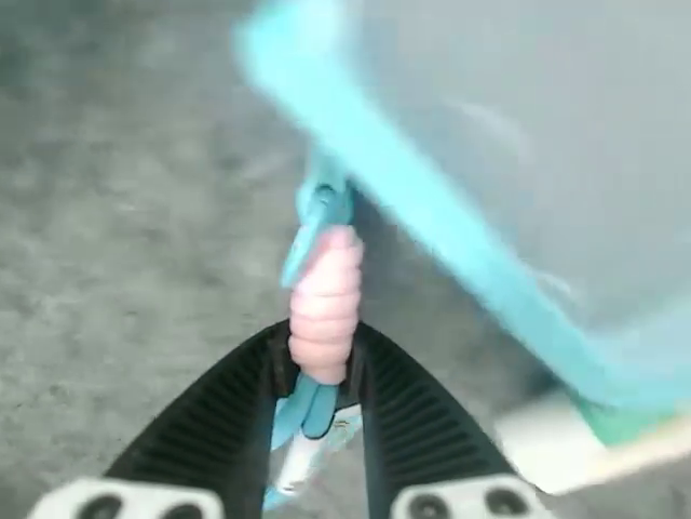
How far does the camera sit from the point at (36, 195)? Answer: Maybe 11.6 centimetres.
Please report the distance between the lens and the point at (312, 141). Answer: 11.0 centimetres.
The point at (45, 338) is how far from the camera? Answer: Roughly 13.4 centimetres from the viewpoint.
